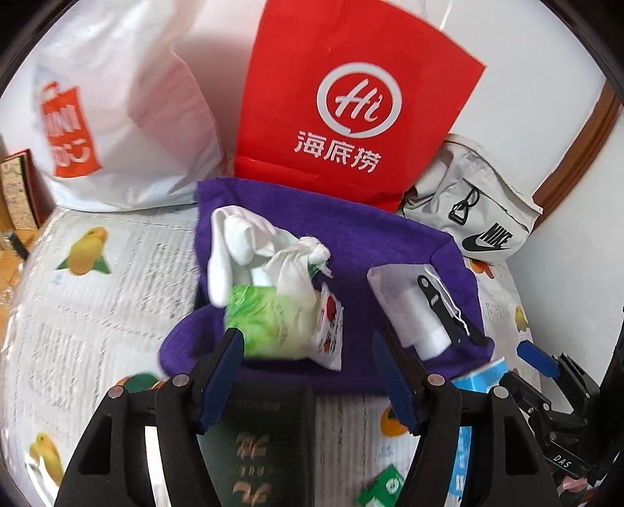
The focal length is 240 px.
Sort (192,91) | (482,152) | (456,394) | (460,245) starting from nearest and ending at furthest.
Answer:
(456,394)
(192,91)
(482,152)
(460,245)

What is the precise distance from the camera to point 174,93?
0.457ft

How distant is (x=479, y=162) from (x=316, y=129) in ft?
0.79

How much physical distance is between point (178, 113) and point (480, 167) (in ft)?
1.25

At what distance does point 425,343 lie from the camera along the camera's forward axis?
221 mm

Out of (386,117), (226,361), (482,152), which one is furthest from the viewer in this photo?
(482,152)

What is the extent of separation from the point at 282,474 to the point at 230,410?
0.05 meters

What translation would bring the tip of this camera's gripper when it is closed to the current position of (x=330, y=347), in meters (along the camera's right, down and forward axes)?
(0.019, 0.029, 0.062)

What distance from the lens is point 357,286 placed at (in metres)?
0.26

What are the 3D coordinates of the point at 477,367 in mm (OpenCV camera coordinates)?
(195, 111, 208)

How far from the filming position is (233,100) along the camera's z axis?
25.5 cm

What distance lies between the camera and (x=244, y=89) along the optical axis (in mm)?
181

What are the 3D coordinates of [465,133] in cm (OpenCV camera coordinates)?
(29.1, -25.4, 31.6)

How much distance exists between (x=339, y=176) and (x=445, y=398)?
0.848 ft

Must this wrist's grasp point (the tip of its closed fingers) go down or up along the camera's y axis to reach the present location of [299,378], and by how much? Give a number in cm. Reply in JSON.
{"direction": "down", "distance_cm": 4.4}

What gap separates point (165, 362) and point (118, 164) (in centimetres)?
17.3

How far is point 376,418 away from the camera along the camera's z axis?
19.3cm

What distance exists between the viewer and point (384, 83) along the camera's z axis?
169 millimetres

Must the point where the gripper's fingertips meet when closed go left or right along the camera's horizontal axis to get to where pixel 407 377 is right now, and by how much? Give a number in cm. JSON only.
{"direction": "right", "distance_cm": 3.6}

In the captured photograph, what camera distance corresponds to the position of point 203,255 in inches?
7.30

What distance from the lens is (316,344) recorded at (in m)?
0.18

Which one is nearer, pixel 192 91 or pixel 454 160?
pixel 192 91

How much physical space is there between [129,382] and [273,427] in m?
0.13

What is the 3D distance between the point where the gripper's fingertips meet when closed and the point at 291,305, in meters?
0.06

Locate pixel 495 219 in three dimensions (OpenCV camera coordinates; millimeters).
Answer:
(309, -85, 300)

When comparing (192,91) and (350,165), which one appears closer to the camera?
(192,91)

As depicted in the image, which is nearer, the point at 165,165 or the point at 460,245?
the point at 165,165
